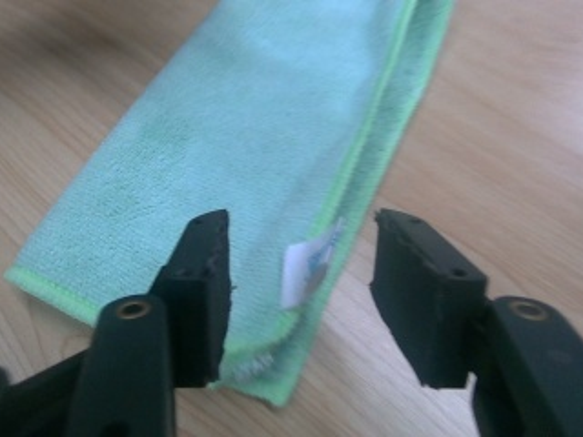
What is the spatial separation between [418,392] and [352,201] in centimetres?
8.2

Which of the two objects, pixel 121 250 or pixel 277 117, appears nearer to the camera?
pixel 121 250

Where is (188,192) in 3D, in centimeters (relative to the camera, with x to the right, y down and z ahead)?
(-4.9, -1.3, 18.5)

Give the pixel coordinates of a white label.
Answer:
[306, 264]

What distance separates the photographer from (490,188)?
185 millimetres

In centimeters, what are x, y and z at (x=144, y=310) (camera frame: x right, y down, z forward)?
(-2.5, 1.6, 6.7)

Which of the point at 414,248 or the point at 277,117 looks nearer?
the point at 414,248

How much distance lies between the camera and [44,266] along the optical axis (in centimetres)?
16.8

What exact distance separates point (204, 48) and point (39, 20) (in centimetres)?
12.0

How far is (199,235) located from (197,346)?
0.025 meters

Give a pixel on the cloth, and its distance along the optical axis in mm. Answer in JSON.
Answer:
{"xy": [248, 119], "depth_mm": 203}

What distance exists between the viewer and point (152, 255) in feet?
0.561

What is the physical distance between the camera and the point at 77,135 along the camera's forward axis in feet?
0.663

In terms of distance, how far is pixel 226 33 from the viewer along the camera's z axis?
228mm

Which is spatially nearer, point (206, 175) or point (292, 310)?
point (292, 310)

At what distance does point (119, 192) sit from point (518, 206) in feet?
0.600

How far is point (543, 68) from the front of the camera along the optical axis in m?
0.219

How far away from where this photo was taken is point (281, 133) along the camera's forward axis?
200 millimetres

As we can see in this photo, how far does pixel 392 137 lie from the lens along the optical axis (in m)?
0.198
